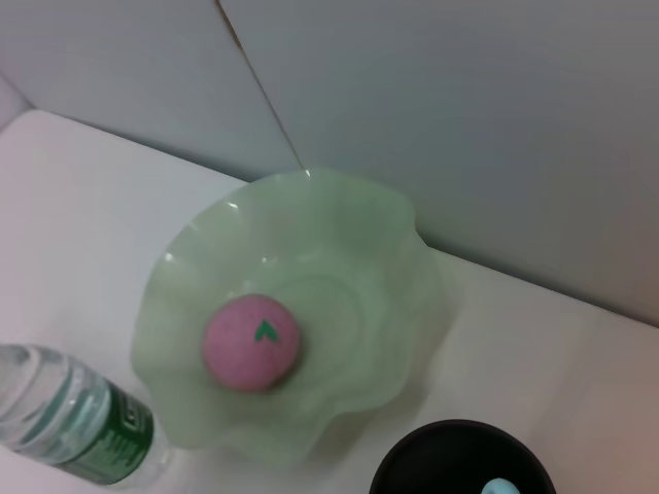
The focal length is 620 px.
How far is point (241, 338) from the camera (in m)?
0.406
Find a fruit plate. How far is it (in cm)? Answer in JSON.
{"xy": [325, 242], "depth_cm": 48.6}
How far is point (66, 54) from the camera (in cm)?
55.9
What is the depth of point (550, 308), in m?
0.420
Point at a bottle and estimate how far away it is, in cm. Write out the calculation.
Pixel: (67, 419)
Edges: (58, 467), (95, 373)
Size in the image = √((95 - 58)² + (467 - 373)²) = 101 px
True size ≈ 5.7 cm
Depth = focal length × true size / size in the image = 620 × 5.7 / 101 = 35.0 cm
